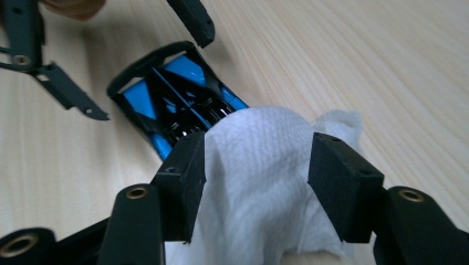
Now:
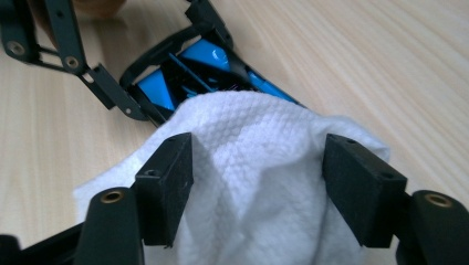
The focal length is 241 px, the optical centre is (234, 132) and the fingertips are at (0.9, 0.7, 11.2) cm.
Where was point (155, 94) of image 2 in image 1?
[138, 103]
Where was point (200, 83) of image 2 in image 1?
[178, 96]
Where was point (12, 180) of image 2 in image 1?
[1, 173]
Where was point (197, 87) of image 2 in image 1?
[176, 100]
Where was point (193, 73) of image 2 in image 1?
[172, 87]
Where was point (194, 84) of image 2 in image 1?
[173, 97]
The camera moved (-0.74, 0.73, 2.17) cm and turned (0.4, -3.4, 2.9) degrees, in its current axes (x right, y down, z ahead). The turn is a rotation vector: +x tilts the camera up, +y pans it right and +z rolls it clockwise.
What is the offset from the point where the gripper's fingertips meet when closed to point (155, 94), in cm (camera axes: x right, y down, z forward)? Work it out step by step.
Match in image 1: (138, 103)
Lens distortion: small
Corrected for the turn = (138, 103) rotated by (-0.4, 3.4, -2.9) degrees = (153, 110)
Parallax in y = 110 - 94 = 16 px
Pixels from centre = 110 - 132 = -22 px
Depth = (focal length · move down - pixels from centre · move ahead) / parallax = (241 · 0.73 - (-22) · 2.17) / 16 = (175.93 - (-47.74)) / 16 = 223.67 / 16 = 14.0 cm
Right of the camera = (x - centre x) · depth / focal length = (155 - 234) · 14.0 / 241 = -4.6 cm
Down from the camera = (y - centre y) · depth / focal length = (94 - 132) · 14.0 / 241 = -2.2 cm
Offset = (right, down, depth) - fingertips = (-4.6, -2.2, 14.0) - (0.9, 0.7, 11.2) = (-5.5, -2.9, 2.8) cm
Between the fingers? no
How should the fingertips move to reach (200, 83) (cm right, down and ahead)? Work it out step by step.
Match in image 1: (178, 96)
Lens distortion: small
Corrected for the turn = (178, 96) rotated by (-0.4, 3.4, -2.9) degrees = (191, 101)
Parallax in y = 101 - 83 = 18 px
Pixels from centre = 101 - 132 = -31 px
Depth = (focal length · move down - pixels from centre · move ahead) / parallax = (241 · 0.73 - (-31) · 2.17) / 18 = (175.93 - (-67.27)) / 18 = 243.2 / 18 = 13.5 cm
Right of the camera = (x - centre x) · depth / focal length = (200 - 234) · 13.5 / 241 = -1.9 cm
Down from the camera = (y - centre y) · depth / focal length = (83 - 132) · 13.5 / 241 = -2.7 cm
Offset = (right, down, depth) - fingertips = (-1.9, -2.7, 13.5) - (0.9, 0.7, 11.2) = (-2.8, -3.4, 2.3) cm
Between the fingers? no
